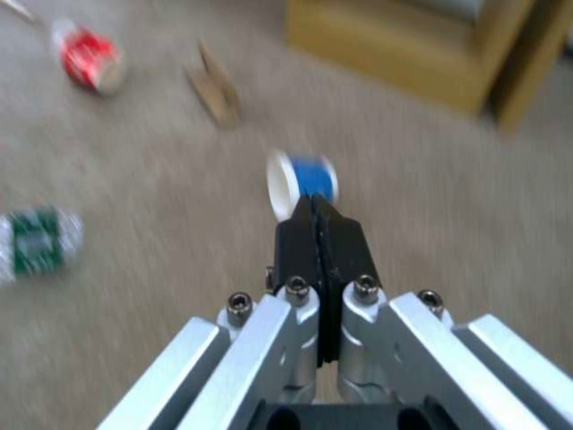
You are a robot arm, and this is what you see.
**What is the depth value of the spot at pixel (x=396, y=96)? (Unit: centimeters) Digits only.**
76.0

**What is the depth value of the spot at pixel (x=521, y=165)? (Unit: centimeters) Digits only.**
65.9

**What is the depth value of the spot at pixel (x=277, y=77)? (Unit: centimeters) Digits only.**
74.8

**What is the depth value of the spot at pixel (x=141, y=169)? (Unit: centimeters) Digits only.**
53.2

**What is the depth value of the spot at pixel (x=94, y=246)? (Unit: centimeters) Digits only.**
43.8

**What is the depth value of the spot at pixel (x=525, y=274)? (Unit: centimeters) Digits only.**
49.3

